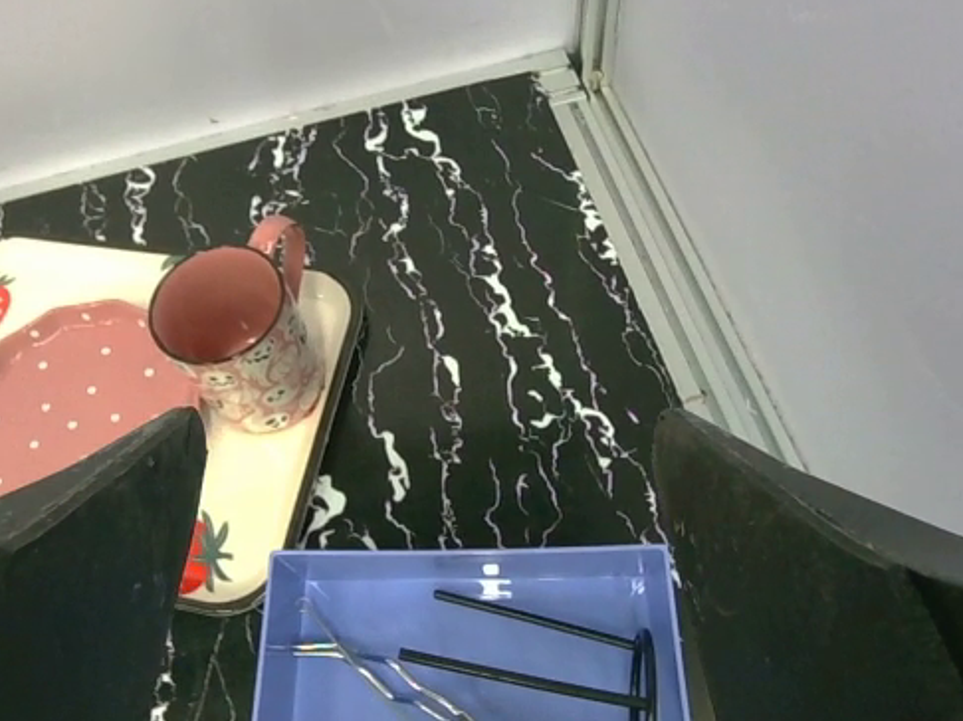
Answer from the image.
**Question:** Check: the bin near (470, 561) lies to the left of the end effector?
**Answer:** No

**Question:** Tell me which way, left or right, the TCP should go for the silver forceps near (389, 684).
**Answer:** left

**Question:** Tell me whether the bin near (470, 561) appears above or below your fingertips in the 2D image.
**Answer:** Below

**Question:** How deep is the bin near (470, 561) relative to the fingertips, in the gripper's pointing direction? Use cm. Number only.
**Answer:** 10.5

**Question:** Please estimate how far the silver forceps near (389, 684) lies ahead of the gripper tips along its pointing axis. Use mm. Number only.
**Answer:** 55

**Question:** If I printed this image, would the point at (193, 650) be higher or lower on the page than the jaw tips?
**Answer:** Lower

